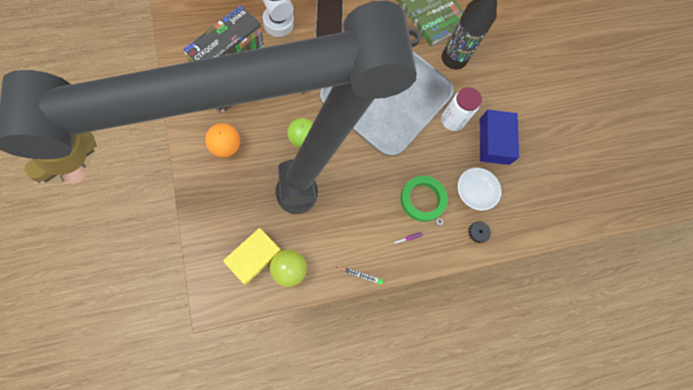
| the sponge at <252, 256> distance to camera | 0.96 m |
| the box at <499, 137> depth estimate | 1.09 m |
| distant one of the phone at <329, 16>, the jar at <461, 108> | the phone |
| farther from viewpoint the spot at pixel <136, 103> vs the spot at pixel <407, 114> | the spot at pixel <407, 114> |
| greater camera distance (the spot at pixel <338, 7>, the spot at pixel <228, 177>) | the spot at pixel <338, 7> |
